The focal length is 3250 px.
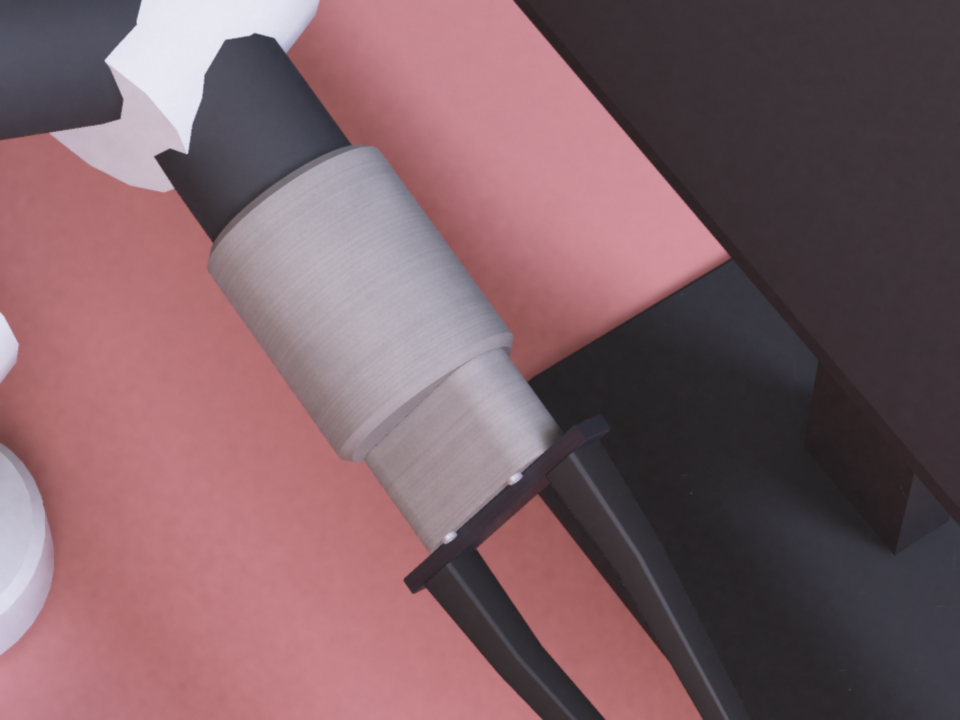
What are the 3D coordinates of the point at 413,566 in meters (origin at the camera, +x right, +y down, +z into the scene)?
(-0.025, 0.076, 1.197)

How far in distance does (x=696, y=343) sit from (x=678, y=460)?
51 mm

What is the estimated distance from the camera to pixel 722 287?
49.00 inches

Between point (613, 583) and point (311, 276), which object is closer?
point (311, 276)

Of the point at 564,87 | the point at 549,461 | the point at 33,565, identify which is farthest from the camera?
the point at 564,87

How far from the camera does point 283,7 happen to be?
40.13 inches

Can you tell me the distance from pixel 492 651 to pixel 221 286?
14.1 centimetres

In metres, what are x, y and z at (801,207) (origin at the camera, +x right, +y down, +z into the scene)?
(0.106, -0.050, 1.070)

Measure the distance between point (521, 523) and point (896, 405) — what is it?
17.8cm

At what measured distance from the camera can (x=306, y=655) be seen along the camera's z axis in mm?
1180

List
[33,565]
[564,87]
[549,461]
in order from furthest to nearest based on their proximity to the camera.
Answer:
[564,87], [33,565], [549,461]

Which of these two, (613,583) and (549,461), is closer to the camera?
(549,461)

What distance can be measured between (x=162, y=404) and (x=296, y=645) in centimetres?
11.4

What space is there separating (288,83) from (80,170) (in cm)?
29.6

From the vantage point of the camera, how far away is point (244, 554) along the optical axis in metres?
1.20

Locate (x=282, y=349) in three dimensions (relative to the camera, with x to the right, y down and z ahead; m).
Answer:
(-0.060, -0.003, 0.990)

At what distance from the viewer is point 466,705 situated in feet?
3.84

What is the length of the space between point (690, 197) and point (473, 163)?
155 millimetres

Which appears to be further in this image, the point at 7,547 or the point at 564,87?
the point at 564,87

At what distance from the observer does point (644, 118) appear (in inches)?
45.28

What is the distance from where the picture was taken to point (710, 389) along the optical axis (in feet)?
4.01

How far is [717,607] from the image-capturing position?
117.7cm

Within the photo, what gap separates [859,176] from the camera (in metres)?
1.02
